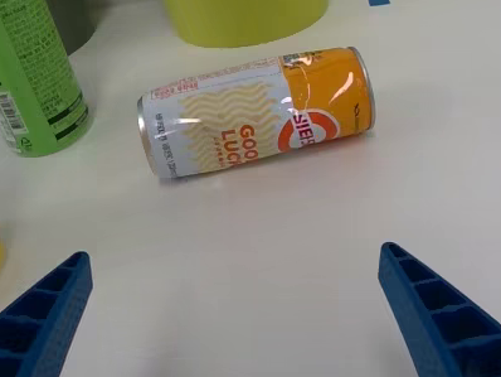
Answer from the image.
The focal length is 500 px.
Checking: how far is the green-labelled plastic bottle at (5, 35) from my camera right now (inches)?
11.9 inches

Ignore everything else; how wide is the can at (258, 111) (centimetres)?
5.6 centimetres

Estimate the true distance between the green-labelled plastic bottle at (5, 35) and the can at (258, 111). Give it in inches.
6.4 inches

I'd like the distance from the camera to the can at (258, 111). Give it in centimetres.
27.5 centimetres

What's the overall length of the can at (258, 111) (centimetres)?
13.1 centimetres

